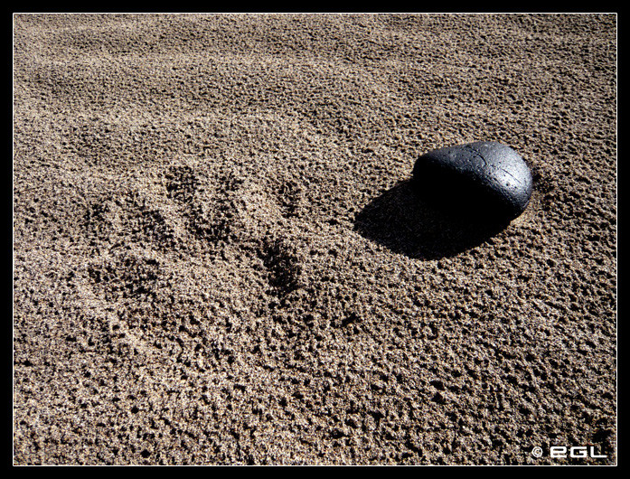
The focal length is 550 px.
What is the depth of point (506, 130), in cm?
35.2
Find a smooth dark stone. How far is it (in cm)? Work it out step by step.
Position in the image: (474, 180)
Edge pixels: (413, 172), (531, 188)
Apparent size = √((531 - 413)² + (188 - 172)²) = 119 px
Actual size ≈ 6.5 cm
Depth = focal length · actual size / apparent size = 550 · 6.5 / 119 = 30.0 cm
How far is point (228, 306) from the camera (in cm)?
28.2
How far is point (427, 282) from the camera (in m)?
0.28
